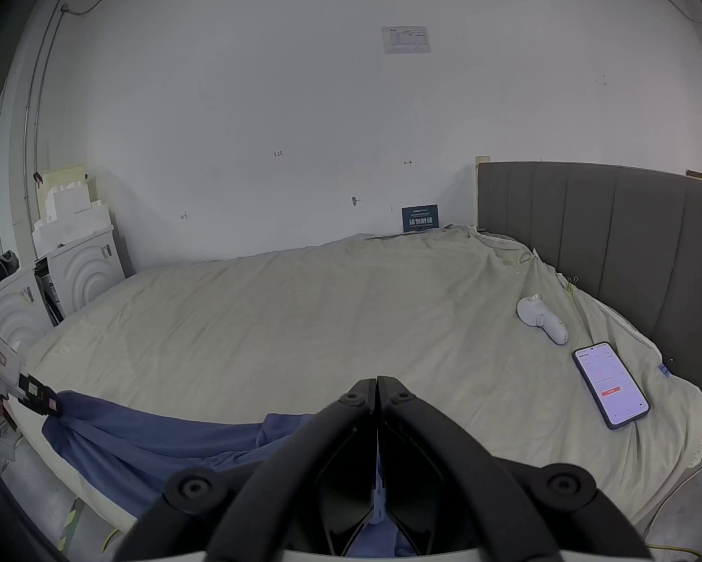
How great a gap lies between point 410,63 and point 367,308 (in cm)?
113.4

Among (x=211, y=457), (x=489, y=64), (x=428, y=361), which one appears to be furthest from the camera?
(x=489, y=64)

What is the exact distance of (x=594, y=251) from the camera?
14.62 inches

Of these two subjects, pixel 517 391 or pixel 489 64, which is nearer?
pixel 517 391

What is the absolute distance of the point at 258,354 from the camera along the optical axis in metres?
0.494

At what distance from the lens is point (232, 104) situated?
1.031 meters

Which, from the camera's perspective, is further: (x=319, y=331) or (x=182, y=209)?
(x=182, y=209)

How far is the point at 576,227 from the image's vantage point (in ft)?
1.385

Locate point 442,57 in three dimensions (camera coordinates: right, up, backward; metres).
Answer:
(0.397, 1.058, -0.871)

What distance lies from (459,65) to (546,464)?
56.93 inches

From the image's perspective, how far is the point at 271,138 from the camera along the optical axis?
3.603ft

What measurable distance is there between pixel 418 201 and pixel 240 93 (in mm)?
1056

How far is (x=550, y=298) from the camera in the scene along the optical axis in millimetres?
444

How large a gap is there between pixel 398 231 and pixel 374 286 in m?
0.633

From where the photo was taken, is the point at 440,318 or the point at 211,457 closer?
the point at 211,457

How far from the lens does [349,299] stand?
2.115 feet

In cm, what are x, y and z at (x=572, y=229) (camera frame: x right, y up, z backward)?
(49.9, 11.3, -43.7)

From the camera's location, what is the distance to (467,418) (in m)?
0.292

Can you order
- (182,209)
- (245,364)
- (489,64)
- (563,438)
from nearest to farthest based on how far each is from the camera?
(563,438) < (245,364) < (489,64) < (182,209)

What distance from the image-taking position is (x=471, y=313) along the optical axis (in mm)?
482

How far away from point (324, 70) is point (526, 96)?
1.025 metres

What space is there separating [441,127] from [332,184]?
585mm

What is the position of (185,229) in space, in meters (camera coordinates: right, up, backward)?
(-0.966, 0.278, -1.310)
